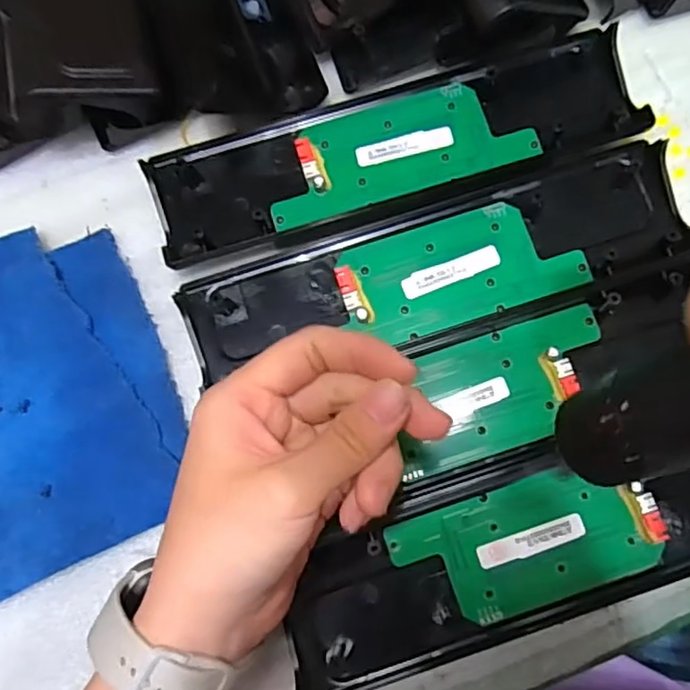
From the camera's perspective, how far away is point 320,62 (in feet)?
1.116

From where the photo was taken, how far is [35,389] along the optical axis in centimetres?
30.7

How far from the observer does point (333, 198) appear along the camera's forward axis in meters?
0.315

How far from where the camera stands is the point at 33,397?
306mm

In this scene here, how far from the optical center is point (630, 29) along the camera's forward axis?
1.100ft

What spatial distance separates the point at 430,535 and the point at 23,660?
19.5cm

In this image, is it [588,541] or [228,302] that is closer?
[588,541]

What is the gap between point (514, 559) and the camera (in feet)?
0.855

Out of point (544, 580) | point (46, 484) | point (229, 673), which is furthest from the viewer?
point (46, 484)

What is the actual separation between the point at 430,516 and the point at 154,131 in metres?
0.246

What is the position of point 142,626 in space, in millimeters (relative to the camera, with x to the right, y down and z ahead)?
(-67, 95, 205)

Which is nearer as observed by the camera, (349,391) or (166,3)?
(349,391)

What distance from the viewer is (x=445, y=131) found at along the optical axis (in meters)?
0.317

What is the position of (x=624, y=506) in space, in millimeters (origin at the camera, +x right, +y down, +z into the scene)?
(126, 73, 261)

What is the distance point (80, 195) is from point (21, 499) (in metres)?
0.158

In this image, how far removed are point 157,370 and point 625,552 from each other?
234mm

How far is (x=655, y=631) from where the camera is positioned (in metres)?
0.264

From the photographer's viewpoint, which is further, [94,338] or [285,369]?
[94,338]

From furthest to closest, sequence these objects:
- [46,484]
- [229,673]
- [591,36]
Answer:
[591,36], [46,484], [229,673]

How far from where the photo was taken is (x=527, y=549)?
10.27 inches

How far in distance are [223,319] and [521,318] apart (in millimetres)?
144

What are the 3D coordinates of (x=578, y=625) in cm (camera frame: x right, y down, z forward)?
(10.8, 12.9, 26.4)

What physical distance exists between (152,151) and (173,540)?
0.715ft
